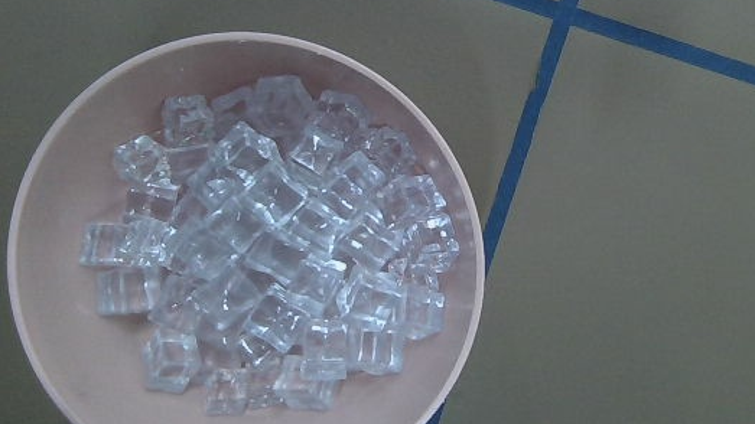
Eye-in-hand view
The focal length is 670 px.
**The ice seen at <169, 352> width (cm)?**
Approx. 2.7 centimeters

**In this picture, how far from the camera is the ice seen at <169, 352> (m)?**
Approx. 0.334 meters

